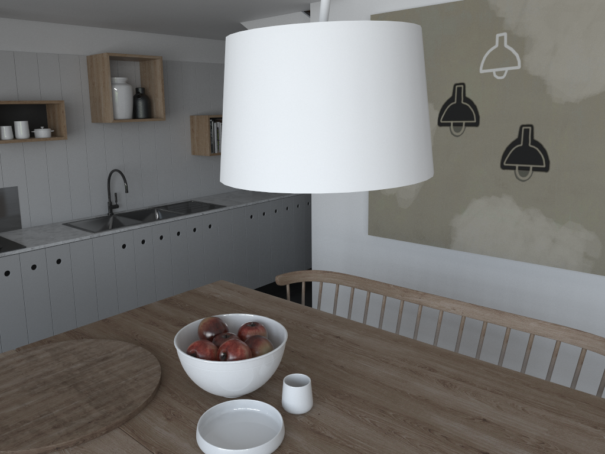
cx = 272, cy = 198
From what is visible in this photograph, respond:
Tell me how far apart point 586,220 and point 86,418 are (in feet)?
6.86

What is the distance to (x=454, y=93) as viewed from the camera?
2561 millimetres

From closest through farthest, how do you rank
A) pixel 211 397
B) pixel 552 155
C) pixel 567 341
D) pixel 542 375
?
pixel 211 397 → pixel 567 341 → pixel 552 155 → pixel 542 375

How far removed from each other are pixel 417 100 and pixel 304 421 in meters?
0.85

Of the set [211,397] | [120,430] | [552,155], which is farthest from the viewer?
[552,155]

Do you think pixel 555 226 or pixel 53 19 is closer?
pixel 555 226

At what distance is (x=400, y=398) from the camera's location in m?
1.42

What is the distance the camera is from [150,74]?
4067 mm

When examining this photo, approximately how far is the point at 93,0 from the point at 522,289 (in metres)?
2.74

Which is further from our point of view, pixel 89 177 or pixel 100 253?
pixel 89 177

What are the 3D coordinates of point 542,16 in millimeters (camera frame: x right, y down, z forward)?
(1162, -784, 2249)

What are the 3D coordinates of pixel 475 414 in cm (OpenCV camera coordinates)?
(52, 55, 134)

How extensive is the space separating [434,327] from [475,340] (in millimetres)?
230

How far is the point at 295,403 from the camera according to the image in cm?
134

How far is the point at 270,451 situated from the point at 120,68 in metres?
3.46

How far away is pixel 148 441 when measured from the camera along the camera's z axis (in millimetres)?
1257

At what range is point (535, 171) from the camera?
2356mm

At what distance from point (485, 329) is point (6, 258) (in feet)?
8.41

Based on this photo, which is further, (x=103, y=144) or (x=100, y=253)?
(x=103, y=144)

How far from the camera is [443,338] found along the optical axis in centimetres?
285

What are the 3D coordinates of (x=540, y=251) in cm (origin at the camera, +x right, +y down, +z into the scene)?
(123, 24, 239)

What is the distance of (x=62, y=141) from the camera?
376 centimetres

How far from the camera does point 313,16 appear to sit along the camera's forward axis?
10.3 ft
